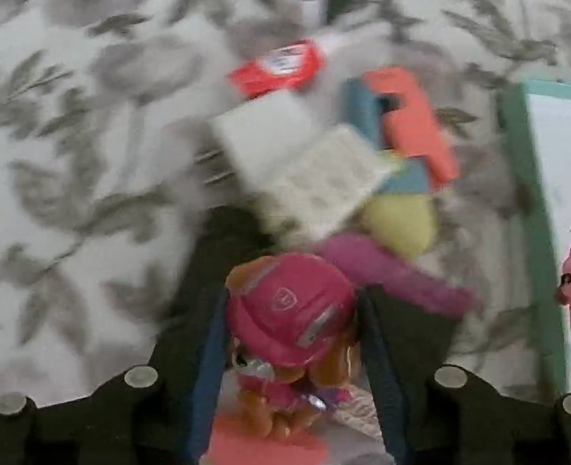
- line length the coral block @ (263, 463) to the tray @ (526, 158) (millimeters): 206
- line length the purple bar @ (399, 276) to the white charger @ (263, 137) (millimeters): 93
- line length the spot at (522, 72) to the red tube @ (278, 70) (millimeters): 175
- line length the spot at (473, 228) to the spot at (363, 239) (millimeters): 68
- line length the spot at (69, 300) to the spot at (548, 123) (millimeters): 303
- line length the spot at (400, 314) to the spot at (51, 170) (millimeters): 194
